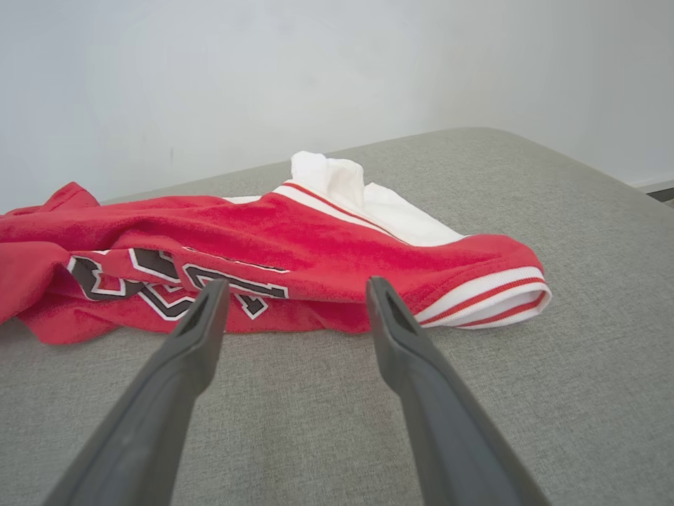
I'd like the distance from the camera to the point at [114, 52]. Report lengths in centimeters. Roughly 49.1 centimeters.
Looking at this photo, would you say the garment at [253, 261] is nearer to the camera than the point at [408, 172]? Yes
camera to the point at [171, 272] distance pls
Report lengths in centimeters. The depth is 19.6 centimeters.
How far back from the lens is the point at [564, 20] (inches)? The depth is 23.7 inches.
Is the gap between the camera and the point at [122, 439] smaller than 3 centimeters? No
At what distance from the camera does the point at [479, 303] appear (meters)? Estimated at 0.177 meters.
